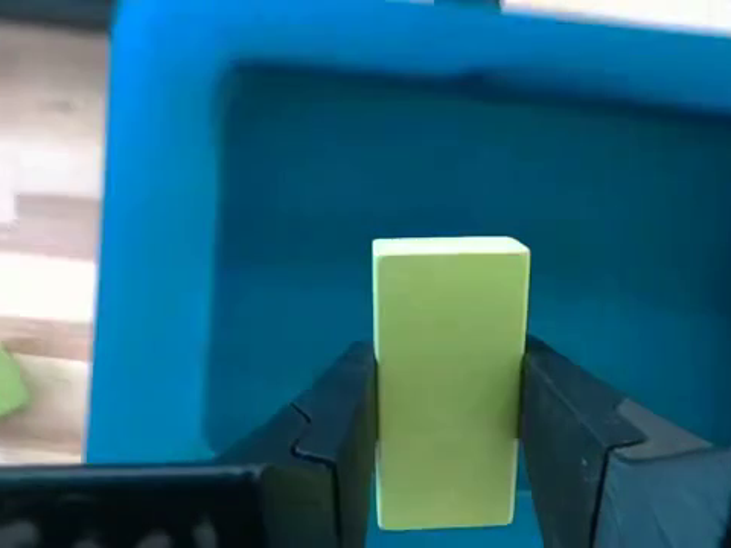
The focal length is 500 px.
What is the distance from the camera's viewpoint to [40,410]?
0.753 feet

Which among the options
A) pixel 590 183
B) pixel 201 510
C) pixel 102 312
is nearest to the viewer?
pixel 201 510

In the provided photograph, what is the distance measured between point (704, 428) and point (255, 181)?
22.5 centimetres

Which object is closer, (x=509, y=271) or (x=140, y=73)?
(x=509, y=271)

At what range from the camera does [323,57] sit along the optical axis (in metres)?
0.19

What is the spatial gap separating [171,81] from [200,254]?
0.07 m

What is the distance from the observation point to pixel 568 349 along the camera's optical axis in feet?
0.69

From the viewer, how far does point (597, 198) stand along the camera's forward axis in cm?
20.5

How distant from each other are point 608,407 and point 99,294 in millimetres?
142

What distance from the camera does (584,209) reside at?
0.20 meters

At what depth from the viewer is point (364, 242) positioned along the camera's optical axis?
211mm

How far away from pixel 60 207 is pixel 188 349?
8.6cm

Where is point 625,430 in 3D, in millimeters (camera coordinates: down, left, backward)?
(21, -35, -63)

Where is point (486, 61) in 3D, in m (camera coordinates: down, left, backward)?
(-0.076, -0.044, -0.174)

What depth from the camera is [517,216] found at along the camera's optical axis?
0.21m

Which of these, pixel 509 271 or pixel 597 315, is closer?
pixel 509 271

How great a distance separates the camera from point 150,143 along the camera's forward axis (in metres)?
0.17
